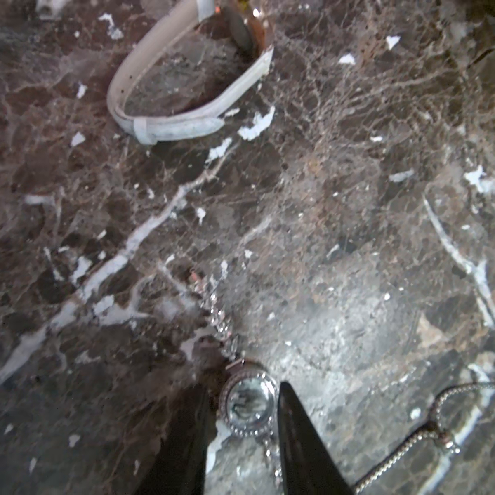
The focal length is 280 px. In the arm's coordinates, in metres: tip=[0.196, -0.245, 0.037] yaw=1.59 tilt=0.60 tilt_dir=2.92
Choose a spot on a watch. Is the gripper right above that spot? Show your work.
Watch: pixel (155, 45)
Going straight down, the gripper lands at: (232, 373)
Error right in the image ≈ -0.034 m
Error up in the image ≈ 0.128 m
Image right, in the arm's axes = (cos(yaw), sin(yaw)) = (cos(1.59), sin(1.59)) = (-0.019, 1.000)
Image up, in the arm's axes = (-sin(yaw), cos(yaw)) = (-1.000, -0.019)
Move = error right · image right + error up · image up = -0.034 · (-0.019, 1.000) + 0.128 · (-1.000, -0.019) = (-0.127, -0.036) m
Target = tip + move = (0.196, -0.245) + (-0.127, -0.036) = (0.069, -0.281) m
Distance to move = √((-0.127)² + (-0.036)²) = 0.132 m
Lined up (within 0.02 m)? 0.132 ≥ 0.02, so no
